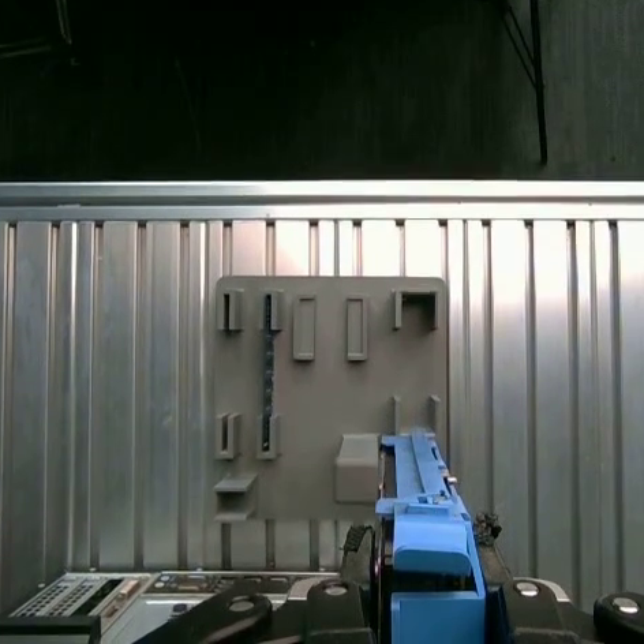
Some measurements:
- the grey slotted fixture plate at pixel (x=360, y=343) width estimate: 205 millimeters
